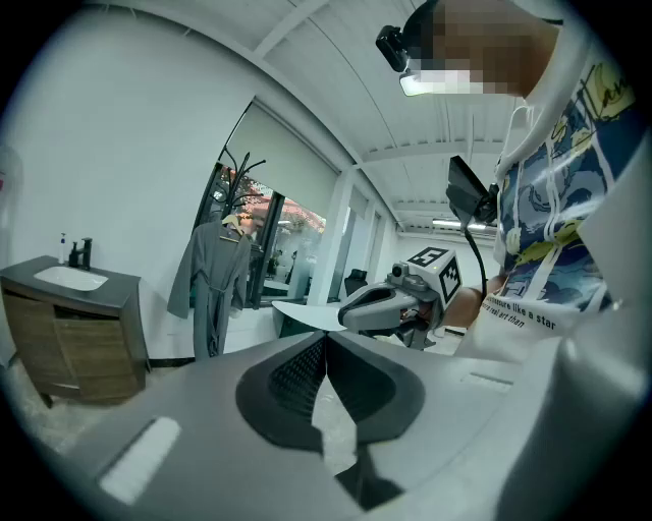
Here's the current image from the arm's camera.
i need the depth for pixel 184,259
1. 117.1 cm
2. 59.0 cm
2
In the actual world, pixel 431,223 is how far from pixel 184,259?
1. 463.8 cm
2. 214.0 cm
1
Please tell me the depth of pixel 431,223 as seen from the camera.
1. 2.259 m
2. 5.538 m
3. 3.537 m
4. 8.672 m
3
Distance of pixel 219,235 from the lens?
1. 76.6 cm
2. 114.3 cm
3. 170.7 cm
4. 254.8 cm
1
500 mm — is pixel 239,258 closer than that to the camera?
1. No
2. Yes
1
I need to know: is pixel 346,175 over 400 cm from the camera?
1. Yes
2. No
2
